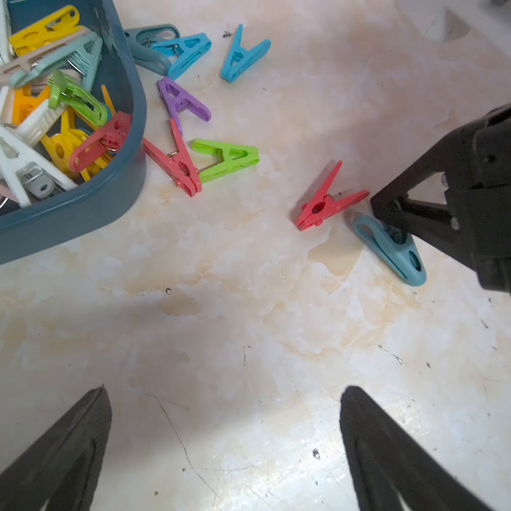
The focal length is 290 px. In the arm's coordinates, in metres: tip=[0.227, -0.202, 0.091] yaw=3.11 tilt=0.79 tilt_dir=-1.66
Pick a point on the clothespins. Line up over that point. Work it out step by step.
Clothespins: at (17, 152)
Going straight down, the gripper lands at: (211, 381)
Offset right in the picture ≈ -0.110 m
Offset up in the picture ≈ 0.115 m
Picture right, in the arm's axes = (cos(yaw), sin(yaw)) = (cos(3.11), sin(3.11)) = (-1.000, 0.032)
Picture up, in the arm's axes = (-sin(yaw), cos(yaw)) = (-0.032, -1.000)
Move = offset right × picture right + offset up × picture up = -0.110 × (-1.000, 0.032) + 0.115 × (-0.032, -1.000) = (0.106, -0.119) m
Target = tip + move = (0.227, -0.202) + (0.106, -0.119) = (0.333, -0.321) m
Distance to move = √(0.106² + (-0.119)²) = 0.159 m
Lined up before moving (within 0.02 m)? 0.159 ≥ 0.02, so no
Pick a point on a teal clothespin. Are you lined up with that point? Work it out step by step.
Teal clothespin: at (390, 252)
Going straight down, the gripper lands at: (211, 381)
Offset right in the picture ≈ 0.118 m
Offset up in the picture ≈ 0.074 m
Picture right, in the arm's axes = (cos(yaw), sin(yaw)) = (cos(3.11), sin(3.11)) = (-1.000, 0.032)
Picture up, in the arm's axes = (-sin(yaw), cos(yaw)) = (-0.032, -1.000)
Move = offset right × picture right + offset up × picture up = 0.118 × (-1.000, 0.032) + 0.074 × (-0.032, -1.000) = (-0.120, -0.070) m
Target = tip + move = (0.227, -0.202) + (-0.120, -0.070) = (0.107, -0.272) m
Distance to move = √((-0.120)² + (-0.070)²) = 0.139 m
Lined up (within 0.02 m)? 0.139 ≥ 0.02, so no
